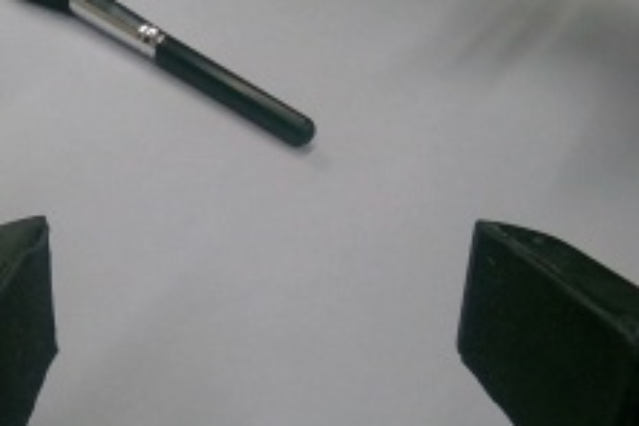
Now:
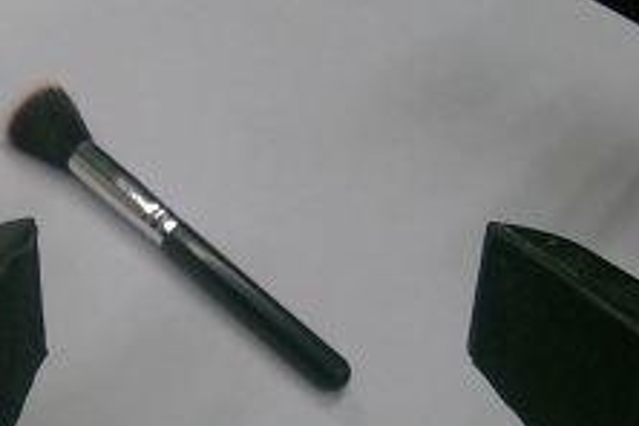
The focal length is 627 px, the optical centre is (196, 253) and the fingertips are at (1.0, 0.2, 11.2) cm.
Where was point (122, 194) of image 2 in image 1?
[117, 20]
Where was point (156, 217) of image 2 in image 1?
[148, 34]
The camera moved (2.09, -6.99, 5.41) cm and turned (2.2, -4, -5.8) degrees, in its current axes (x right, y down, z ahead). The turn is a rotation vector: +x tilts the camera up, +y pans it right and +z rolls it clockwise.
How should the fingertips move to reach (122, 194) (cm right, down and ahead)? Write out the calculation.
Match in image 1: (117, 20)
Lens distortion: small
With the camera's turn undone = (117, 20) rotated by (-2.2, 4, 5.8) degrees = (184, 44)
Disparity in y = 44 - 194 = -150 px
Pixels from centre = 44 - 253 = -209 px
Depth = (focal length * move down - pixels from centre * move ahead) / disparity = (627 * (-6.99) - (-209) * 5.41) / (-150) = (-4382.73 - (-1130.69)) / (-150) = -3252.04 / (-150) = 21.7 cm
Right of the camera = (x - centre x) * depth / focal length = (122 - 196) * 21.7 / 627 = -2.6 cm
Down from the camera = (y - centre y) * depth / focal length = (194 - 253) * 21.7 / 627 = -2.0 cm
From the fingertips = (right, down, depth) - fingertips = (-2.6, -2.0, 21.7) - (1.0, 0.2, 11.2) = (-3.6, -2.2, 10.5) cm
Between the fingers? no
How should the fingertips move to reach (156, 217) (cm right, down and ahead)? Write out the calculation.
Match in image 1: (148, 34)
Lens distortion: small
With the camera's turn undone = (148, 34) rotated by (-2.2, 4, 5.8) degrees = (213, 60)
Disparity in y = 60 - 217 = -157 px
Pixels from centre = 60 - 253 = -193 px
Depth = (focal length * move down - pixels from centre * move ahead) / disparity = (627 * (-6.99) - (-193) * 5.41) / (-157) = (-4382.73 - (-1044.13)) / (-157) = -3338.6 / (-157) = 21.3 cm
Right of the camera = (x - centre x) * depth / focal length = (156 - 196) * 21.3 / 627 = -1.4 cm
Down from the camera = (y - centre y) * depth / focal length = (217 - 253) * 21.3 / 627 = -1.2 cm
From the fingertips = (right, down, depth) - fingertips = (-1.4, -1.2, 21.3) - (1.0, 0.2, 11.2) = (-2.4, -1.4, 10.1) cm
Between the fingers? no
